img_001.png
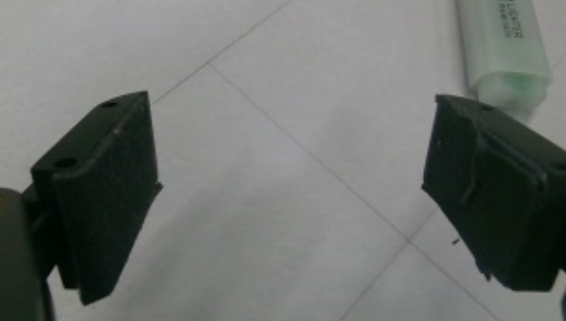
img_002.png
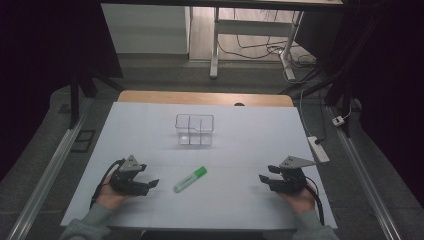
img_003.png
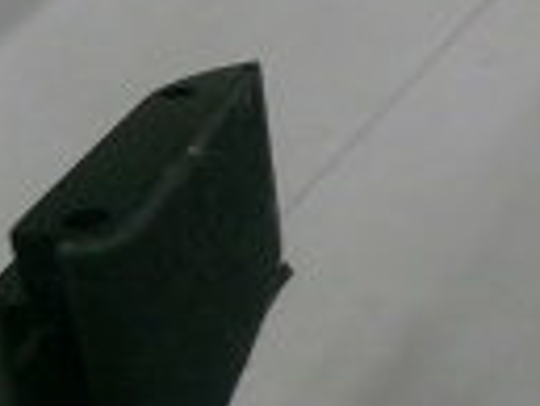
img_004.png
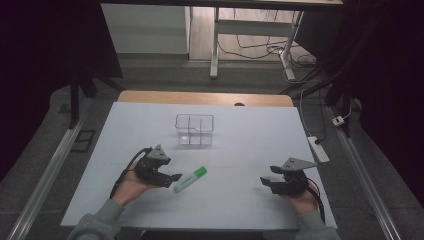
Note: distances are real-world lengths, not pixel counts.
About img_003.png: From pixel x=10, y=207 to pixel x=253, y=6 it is 2.3 in.
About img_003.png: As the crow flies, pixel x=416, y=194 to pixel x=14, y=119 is 3.0 in.
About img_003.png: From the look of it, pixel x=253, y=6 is 7.2 in from the camera.
